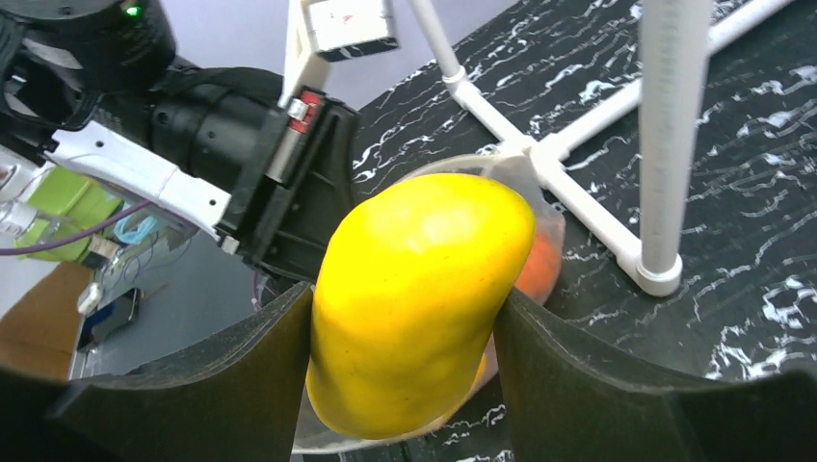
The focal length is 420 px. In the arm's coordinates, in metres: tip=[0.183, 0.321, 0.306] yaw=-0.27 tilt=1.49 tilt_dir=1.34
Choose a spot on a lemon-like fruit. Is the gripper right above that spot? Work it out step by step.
Lemon-like fruit: at (430, 249)
Spot straight below the gripper: (403, 288)
Gap right in the picture ≈ 0.025 m
Gap up in the picture ≈ -0.012 m, ignoring height (the point only appears above the landing spot because of the viewpoint)
Picture right, in the arm's axes = (cos(yaw), sin(yaw)) = (cos(-0.27), sin(-0.27)) = (0.964, -0.267)
Picture up, in the arm's axes = (-sin(yaw), cos(yaw)) = (0.267, 0.964)
Move = gap right · picture right + gap up · picture up = 0.025 · (0.964, -0.267) + (-0.012) · (0.267, 0.964) = (0.021, -0.018) m
Target = tip + move = (0.183, 0.321) + (0.021, -0.018) = (0.204, 0.303) m
Distance to move = √(0.021² + (-0.018)²) = 0.028 m
Lined up (within 0.02 m)? 0.028 ≥ 0.02, so no
